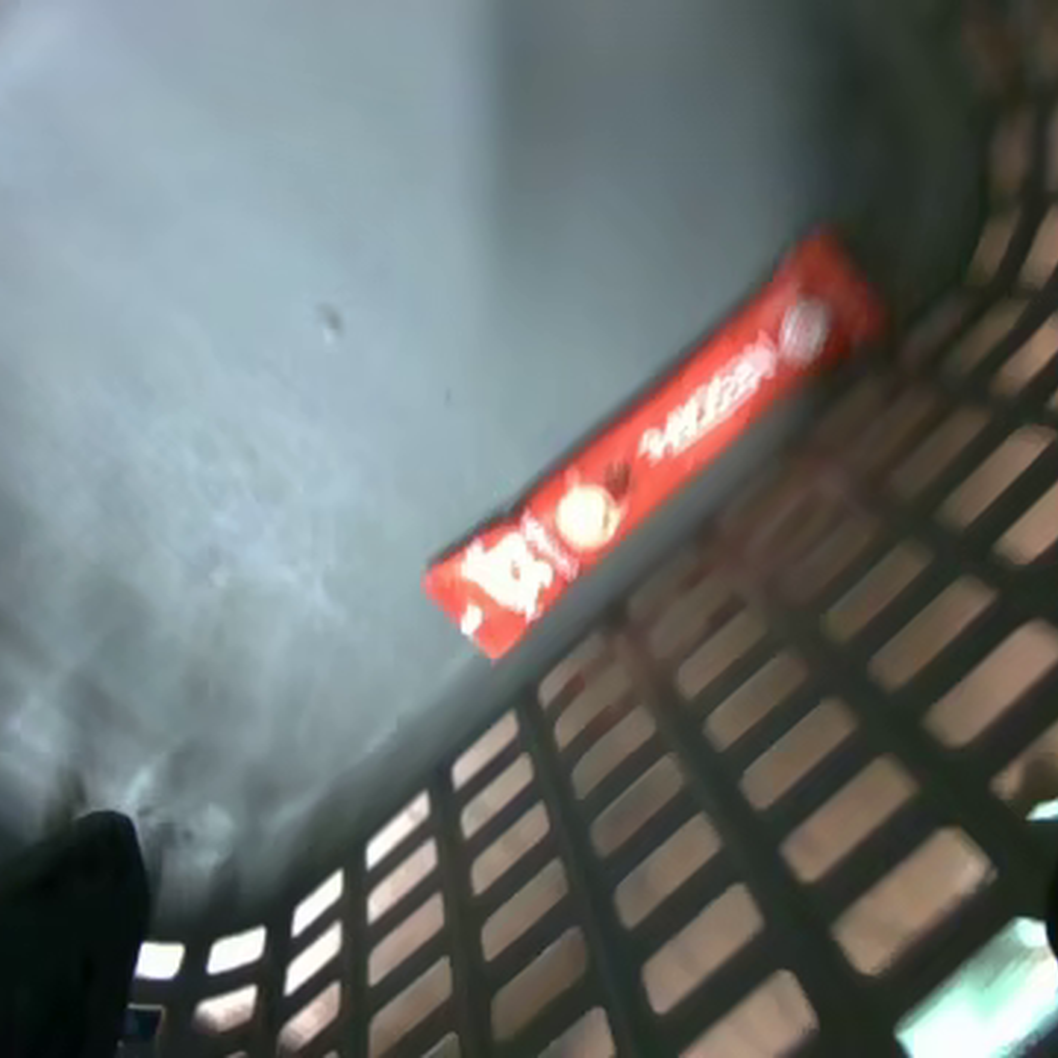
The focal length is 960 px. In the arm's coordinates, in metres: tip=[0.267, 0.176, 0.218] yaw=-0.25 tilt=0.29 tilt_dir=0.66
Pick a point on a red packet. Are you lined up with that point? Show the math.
Red packet: at (498, 583)
Going straight down, the gripper lands at: (469, 495)
Offset right in the image ~ 0.008 m
Offset up in the image ~ -0.026 m
Image right, in the arm's axes = (cos(yaw), sin(yaw)) = (cos(-0.25), sin(-0.25)) = (0.969, -0.247)
Image up, in the arm's axes = (-sin(yaw), cos(yaw)) = (0.247, 0.969)
Move = offset right * image right + offset up * image up = 0.008 * (0.969, -0.247) + (-0.026) * (0.247, 0.969) = (0.001, -0.027) m
Target = tip + move = (0.267, 0.176) + (0.001, -0.027) = (0.268, 0.149) m
Distance to move = sqrt(0.001**2 + (-0.027)**2) = 0.027 m
Lined up (within 0.02 m)? 0.027 >= 0.02, so no
